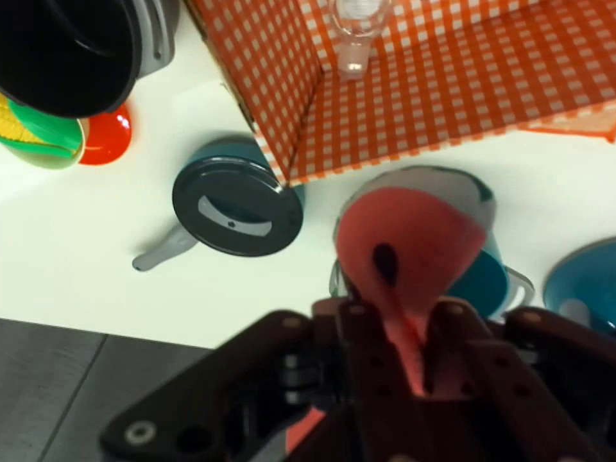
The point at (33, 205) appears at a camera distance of 17.9 inches.
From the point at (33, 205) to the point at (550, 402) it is 19.2 inches.
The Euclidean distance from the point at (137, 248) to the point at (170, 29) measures 11.3 inches.
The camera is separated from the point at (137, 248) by 19.1 inches.
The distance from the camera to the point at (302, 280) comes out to 19.4 inches.
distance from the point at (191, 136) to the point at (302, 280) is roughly 7.6 inches
